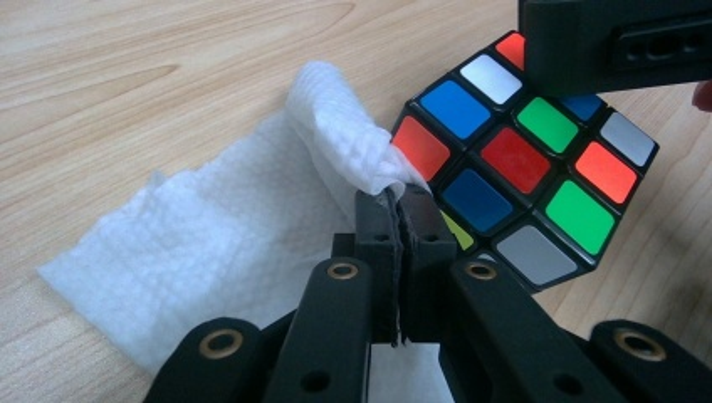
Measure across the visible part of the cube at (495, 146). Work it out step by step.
Real size ≈ 5.5 cm
Edge pixels: (424, 91), (611, 237)
Size in the image = √((611 - 424)² + (237 - 91)²) = 237 px
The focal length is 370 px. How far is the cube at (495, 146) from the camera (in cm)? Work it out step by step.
Depth = focal length · real size / size in the image = 370 · 5.5 / 237 = 8.6 cm
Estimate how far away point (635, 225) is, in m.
0.167
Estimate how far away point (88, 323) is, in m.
0.098
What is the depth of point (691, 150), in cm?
20.5
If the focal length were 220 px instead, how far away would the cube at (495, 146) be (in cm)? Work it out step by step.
Depth = focal length · real size / size in the image = 220 · 5.5 / 237 = 5.1 cm
